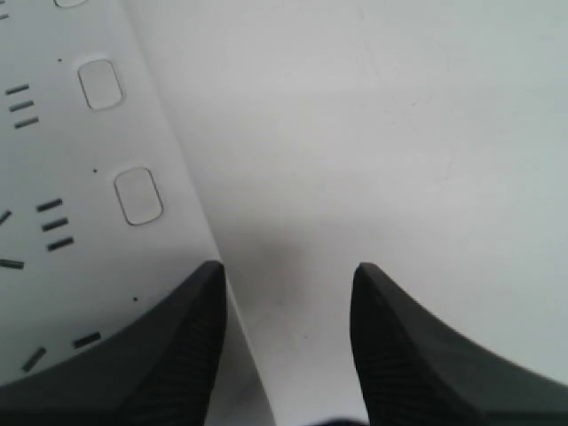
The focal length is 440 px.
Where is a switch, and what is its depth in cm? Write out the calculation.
Pixel: (101, 88)
Opposite edges: (84, 90), (116, 79)
Size in the image = √((116 - 84)² + (90 - 79)²) = 34 px
Actual size ≈ 1.1 cm
Depth = focal length × actual size / size in the image = 440 × 1.1 / 34 = 14.2 cm
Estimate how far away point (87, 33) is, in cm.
15.0
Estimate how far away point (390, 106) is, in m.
0.178
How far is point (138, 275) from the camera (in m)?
0.128
